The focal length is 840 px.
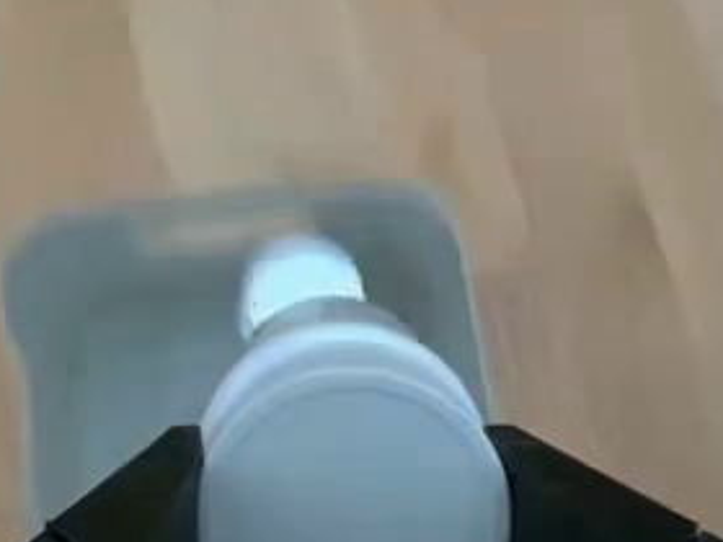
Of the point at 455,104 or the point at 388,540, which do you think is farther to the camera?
the point at 455,104

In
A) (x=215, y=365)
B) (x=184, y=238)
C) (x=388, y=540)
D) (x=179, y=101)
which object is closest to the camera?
(x=388, y=540)

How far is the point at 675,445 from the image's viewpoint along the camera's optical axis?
0.316m

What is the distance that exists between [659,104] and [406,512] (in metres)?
0.316

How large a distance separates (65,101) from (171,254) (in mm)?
117

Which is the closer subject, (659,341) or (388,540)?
(388,540)

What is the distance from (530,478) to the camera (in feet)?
0.287

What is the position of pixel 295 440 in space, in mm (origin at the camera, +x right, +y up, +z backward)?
(-7, -17, -82)

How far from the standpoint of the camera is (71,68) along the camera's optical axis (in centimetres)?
34.1

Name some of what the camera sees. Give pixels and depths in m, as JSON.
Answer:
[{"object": "basket", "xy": [60, 339], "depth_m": 0.299}]

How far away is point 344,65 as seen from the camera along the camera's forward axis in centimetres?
35.4

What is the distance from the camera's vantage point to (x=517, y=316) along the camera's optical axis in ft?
1.070

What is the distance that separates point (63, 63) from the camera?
342mm

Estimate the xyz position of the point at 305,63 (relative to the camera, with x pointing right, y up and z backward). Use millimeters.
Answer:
(-24, 87, -353)

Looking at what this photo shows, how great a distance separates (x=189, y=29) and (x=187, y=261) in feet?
0.433

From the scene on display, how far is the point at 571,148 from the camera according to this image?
13.86 inches

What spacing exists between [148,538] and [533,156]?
0.990ft

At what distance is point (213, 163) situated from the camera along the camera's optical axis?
33.4 centimetres
